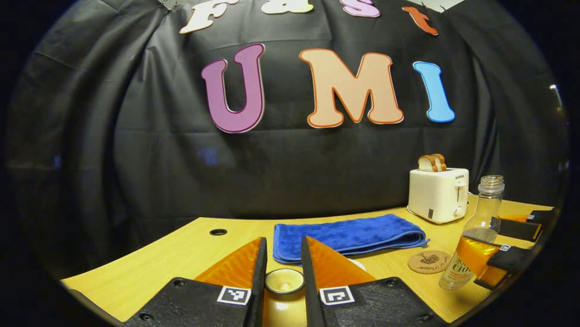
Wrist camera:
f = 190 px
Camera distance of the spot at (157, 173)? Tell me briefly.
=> Close to 574 mm.
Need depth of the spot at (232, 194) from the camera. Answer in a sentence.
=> I'd estimate 632 mm.
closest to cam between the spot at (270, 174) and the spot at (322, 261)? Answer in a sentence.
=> The spot at (322, 261) sits closer.
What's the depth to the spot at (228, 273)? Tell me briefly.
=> 82 mm or so.
